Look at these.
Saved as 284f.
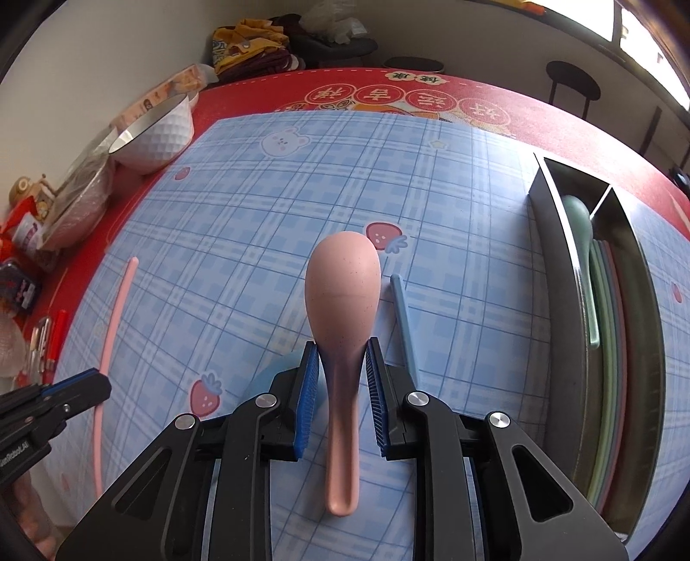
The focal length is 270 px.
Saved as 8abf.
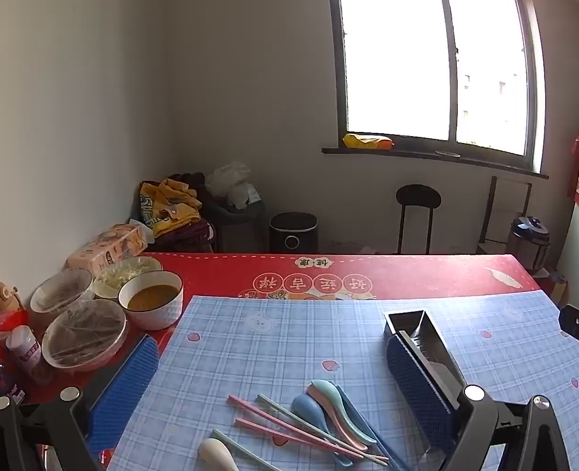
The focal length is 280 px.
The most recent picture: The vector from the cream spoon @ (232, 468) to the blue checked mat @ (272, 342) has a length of 25.7 cm.
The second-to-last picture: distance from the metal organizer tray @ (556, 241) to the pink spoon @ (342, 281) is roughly 14.1 cm
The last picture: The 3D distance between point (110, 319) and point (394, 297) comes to 60.8 cm.
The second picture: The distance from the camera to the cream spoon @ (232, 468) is 26.6 cm.
